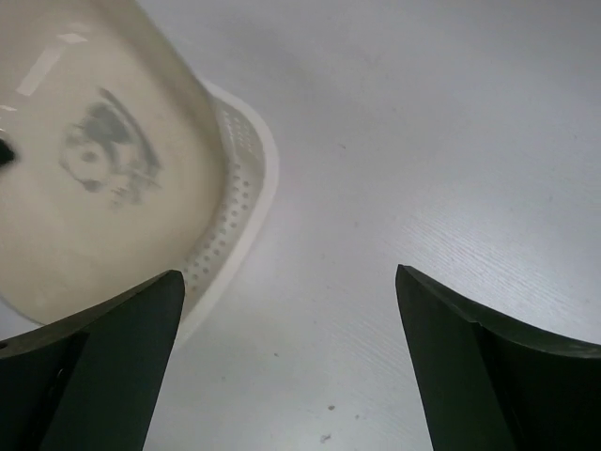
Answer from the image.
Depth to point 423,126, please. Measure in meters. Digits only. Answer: 0.372
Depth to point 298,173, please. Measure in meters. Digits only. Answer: 0.379
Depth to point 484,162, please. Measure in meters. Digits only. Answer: 0.359
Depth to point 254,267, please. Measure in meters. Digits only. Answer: 0.369
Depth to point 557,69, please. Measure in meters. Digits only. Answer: 0.363
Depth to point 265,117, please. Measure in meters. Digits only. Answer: 0.393
